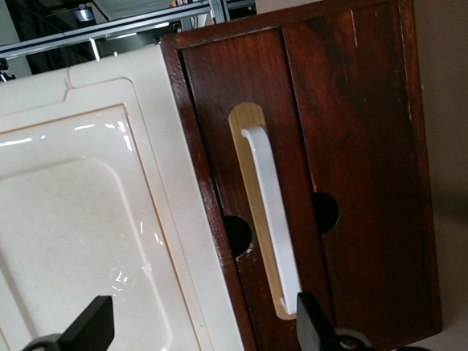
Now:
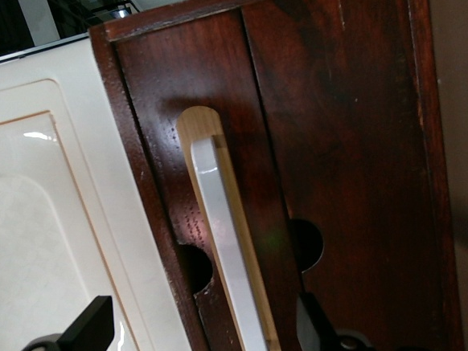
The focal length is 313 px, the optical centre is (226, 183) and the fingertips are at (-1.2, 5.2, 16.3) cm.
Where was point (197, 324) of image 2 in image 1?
[237, 284]
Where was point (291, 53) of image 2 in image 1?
[318, 63]
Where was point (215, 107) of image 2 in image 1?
[259, 103]
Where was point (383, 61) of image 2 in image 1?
[384, 71]
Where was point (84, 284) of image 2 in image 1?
[143, 252]
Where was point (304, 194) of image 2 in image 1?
[325, 173]
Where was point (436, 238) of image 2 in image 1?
[420, 207]
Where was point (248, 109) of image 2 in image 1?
[284, 105]
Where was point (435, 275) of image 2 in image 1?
[420, 236]
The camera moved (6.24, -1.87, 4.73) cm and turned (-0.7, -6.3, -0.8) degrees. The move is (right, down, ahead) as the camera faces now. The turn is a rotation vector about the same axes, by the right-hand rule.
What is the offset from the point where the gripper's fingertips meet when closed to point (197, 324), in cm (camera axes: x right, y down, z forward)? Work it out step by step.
Match in image 1: (237, 284)
Lens distortion: small
Without the rotation = (237, 284) rotated by (0.7, 6.3, 0.8) degrees = (270, 281)
Shift in x = 270 - 197 = 73 px
Pixels from centre = 270 - 226 = 44 px
Depth = (focal length * move right - pixels from centre * move ahead) / shift = (313 * 6.24 - 44 * 4.73) / 73 = (1953.12 - 208.12) / 73 = 1745 / 73 = 23.9 cm
Right of the camera = (x - centre x) * depth / focal length = (197 - 226) * 23.9 / 313 = -2.2 cm
Down from the camera = (y - centre y) * depth / focal length = (324 - 183) * 23.9 / 313 = 10.8 cm
Offset = (right, down, depth) - fingertips = (-2.2, 10.8, 23.9) - (-1.2, 5.2, 16.3) = (-1.0, 5.6, 7.6) cm
Between the fingers? no
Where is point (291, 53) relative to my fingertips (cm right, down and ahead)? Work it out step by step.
Match in image 1: (318, 63)
Lens distortion: small
Without the rotation = (318, 63) rotated by (0.7, 6.3, 0.8) degrees = (359, 55)
Shift in x = 359 - 291 = 68 px
Pixels from centre = 359 - 226 = 133 px
Depth = (focal length * move right - pixels from centre * move ahead) / shift = (313 * 6.24 - 133 * 4.73) / 68 = (1953.12 - 629.09) / 68 = 1324.03 / 68 = 19.5 cm
Right of the camera = (x - centre x) * depth / focal length = (291 - 226) * 19.5 / 313 = 4.0 cm
Down from the camera = (y - centre y) * depth / focal length = (53 - 183) * 19.5 / 313 = -8.1 cm
Offset = (right, down, depth) - fingertips = (4.0, -8.1, 19.5) - (-1.2, 5.2, 16.3) = (5.2, -13.3, 3.2) cm
Between the fingers? no
